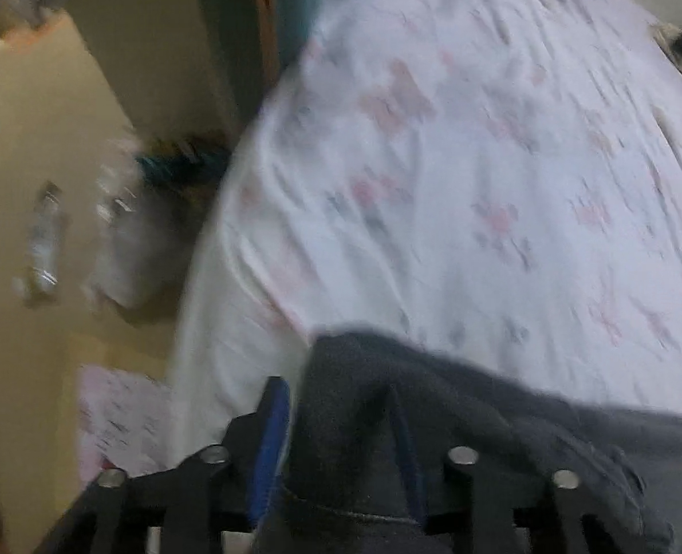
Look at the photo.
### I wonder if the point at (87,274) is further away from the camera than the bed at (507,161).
yep

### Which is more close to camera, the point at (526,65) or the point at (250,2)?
point at (250,2)

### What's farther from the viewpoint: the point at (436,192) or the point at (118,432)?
point at (118,432)

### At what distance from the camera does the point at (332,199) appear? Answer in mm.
207

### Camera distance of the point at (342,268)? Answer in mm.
193

